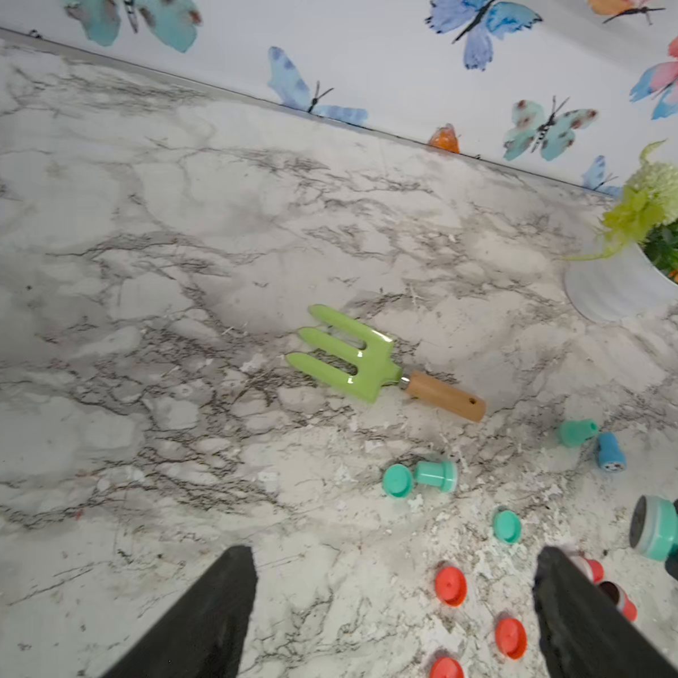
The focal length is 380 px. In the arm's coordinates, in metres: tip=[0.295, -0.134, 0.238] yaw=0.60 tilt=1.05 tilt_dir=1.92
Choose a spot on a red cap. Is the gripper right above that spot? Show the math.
Red cap: at (511, 637)
Where the gripper would land: (267, 574)
Error right in the image ≈ 0.204 m
Error up in the image ≈ -0.042 m
Image right, in the arm's axes = (cos(yaw), sin(yaw)) = (cos(0.60), sin(0.60)) = (0.825, 0.565)
Image up, in the arm's axes = (-sin(yaw), cos(yaw)) = (-0.565, 0.825)
Move = error right × image right + error up × image up = 0.204 × (0.825, 0.565) + (-0.042) × (-0.565, 0.825) = (0.192, 0.081) m
Goal = tip + move = (0.295, -0.134) + (0.192, 0.081) = (0.487, -0.053) m
Length of the move = √(0.192² + 0.081²) = 0.208 m
Lined up (within 0.02 m)? 0.208 ≥ 0.02, so no
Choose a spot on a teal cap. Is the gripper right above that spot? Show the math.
Teal cap: at (507, 521)
Where the gripper would land: (267, 574)
Error right in the image ≈ 0.210 m
Error up in the image ≈ 0.042 m
Image right, in the arm's axes = (cos(yaw), sin(yaw)) = (cos(0.60), sin(0.60)) = (0.825, 0.565)
Image up, in the arm's axes = (-sin(yaw), cos(yaw)) = (-0.565, 0.825)
Move = error right × image right + error up × image up = 0.210 × (0.825, 0.565) + 0.042 × (-0.565, 0.825) = (0.150, 0.153) m
Goal = tip + move = (0.295, -0.134) + (0.150, 0.153) = (0.445, 0.019) m
Length of the move = √(0.150² + 0.153²) = 0.214 m
Lined up (within 0.02 m)? 0.214 ≥ 0.02, so no
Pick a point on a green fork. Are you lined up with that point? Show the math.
Green fork: at (379, 373)
Where the gripper would land: (267, 574)
Error right in the image ≈ 0.076 m
Error up in the image ≈ 0.156 m
Image right, in the arm's axes = (cos(yaw), sin(yaw)) = (cos(0.60), sin(0.60)) = (0.825, 0.565)
Image up, in the arm's axes = (-sin(yaw), cos(yaw)) = (-0.565, 0.825)
Move = error right × image right + error up × image up = 0.076 × (0.825, 0.565) + 0.156 × (-0.565, 0.825) = (-0.025, 0.172) m
Goal = tip + move = (0.295, -0.134) + (-0.025, 0.172) = (0.270, 0.038) m
Length of the move = √((-0.025)² + 0.172²) = 0.174 m
Lined up (within 0.02 m)? 0.174 ≥ 0.02, so no
